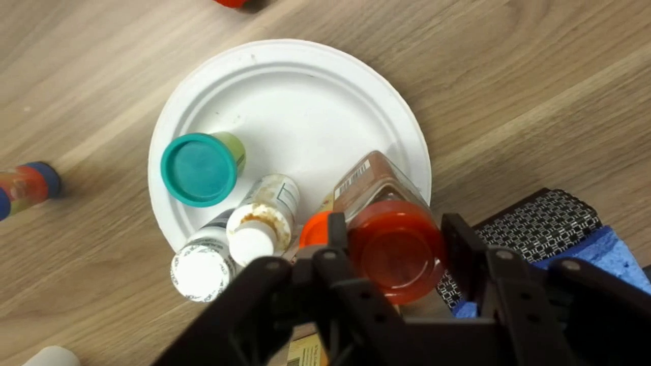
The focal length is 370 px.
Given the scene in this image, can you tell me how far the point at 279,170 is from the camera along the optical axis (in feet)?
1.002

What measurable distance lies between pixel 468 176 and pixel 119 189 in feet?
0.954

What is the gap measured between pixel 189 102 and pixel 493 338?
0.252 m

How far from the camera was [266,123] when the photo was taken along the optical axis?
293 millimetres

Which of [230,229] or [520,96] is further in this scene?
[520,96]

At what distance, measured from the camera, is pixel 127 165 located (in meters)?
0.311

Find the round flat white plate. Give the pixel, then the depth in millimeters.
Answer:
(305, 115), 289 millimeters

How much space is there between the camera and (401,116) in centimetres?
26.6

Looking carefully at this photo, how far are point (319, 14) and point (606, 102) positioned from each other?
8.69 inches

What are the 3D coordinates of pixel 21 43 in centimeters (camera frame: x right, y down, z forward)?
(-23.3, -10.8, 28.4)

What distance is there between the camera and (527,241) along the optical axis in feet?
0.831

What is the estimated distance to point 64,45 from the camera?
0.283 m

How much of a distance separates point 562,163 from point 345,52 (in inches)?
7.48

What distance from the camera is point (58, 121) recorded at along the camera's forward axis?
0.302 m

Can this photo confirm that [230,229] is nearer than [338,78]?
Yes

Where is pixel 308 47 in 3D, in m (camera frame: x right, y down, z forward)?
(-0.013, -0.095, 0.256)

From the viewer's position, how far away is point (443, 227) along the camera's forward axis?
16.6cm
